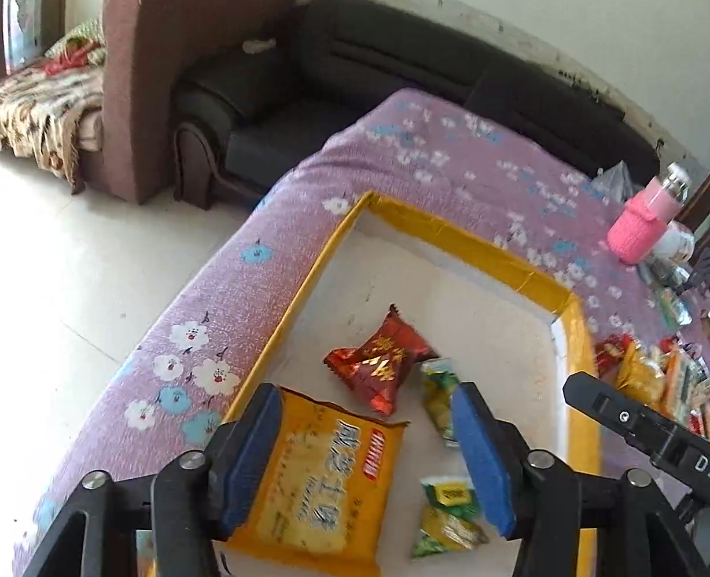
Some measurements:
[INFO] more remote of the pink-sleeved bottle at 647,213 and the red snack pack at 378,361: The pink-sleeved bottle.
[INFO] viewer distance to point 559,226: 46.7cm.
[INFO] depth diff point 175,95 - the yellow cracker pack at 326,491: 87.9cm.
[INFO] more distant: the black sofa at 384,74 or the brown armchair at 153,74: The black sofa.
[INFO] nearer the camera, point 585,298 or point 420,402: Point 420,402.
[INFO] point 669,289 vs point 84,437 closest: Point 84,437.
[INFO] point 70,193 distance from lens: 121.2cm.
